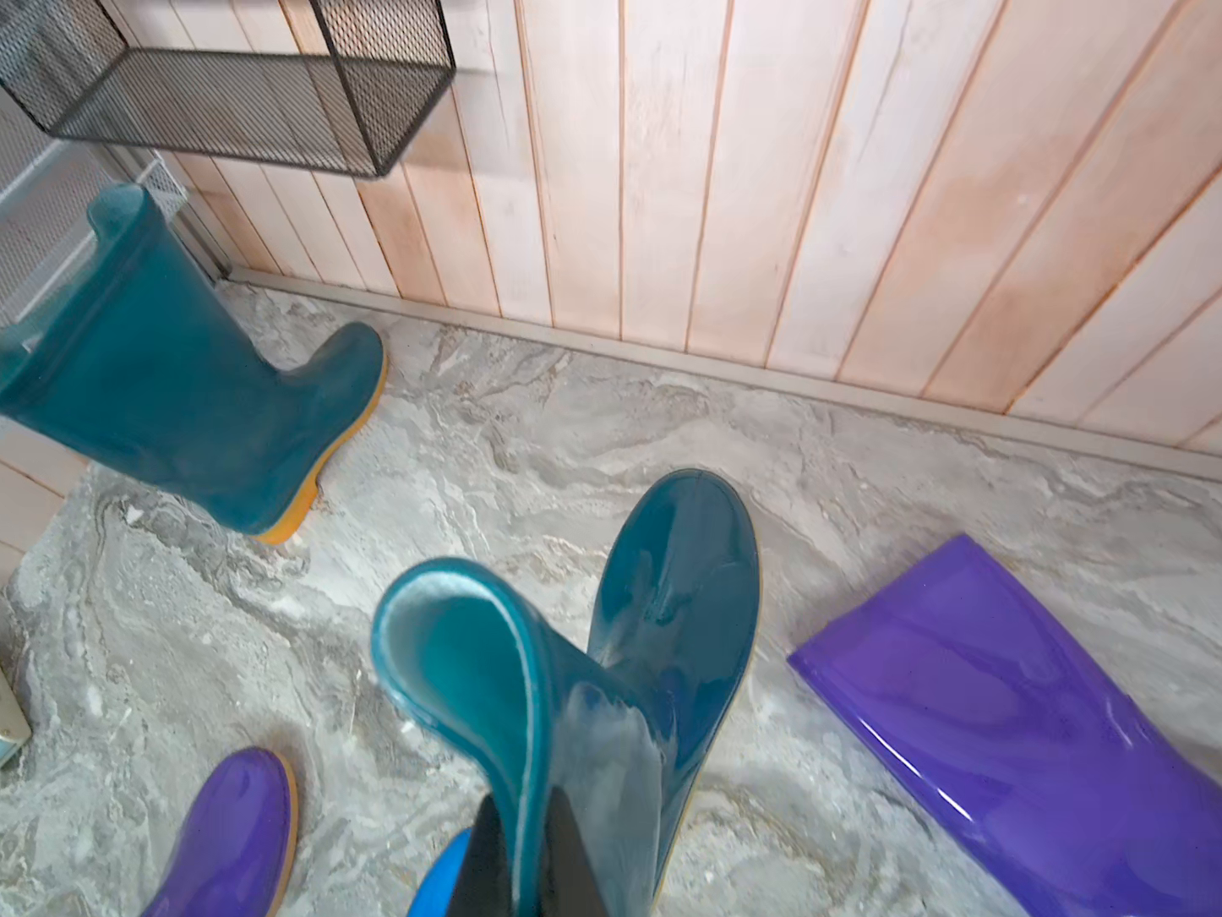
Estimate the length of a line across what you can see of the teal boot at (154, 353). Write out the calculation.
True span ≈ 23.6 cm
Edges: (55, 293), (327, 458)
Span in the image = √((327 - 55)² + (458 - 293)²) = 318 px
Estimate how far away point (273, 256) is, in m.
0.723
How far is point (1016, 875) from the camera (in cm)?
32.5
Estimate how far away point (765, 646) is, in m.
0.433
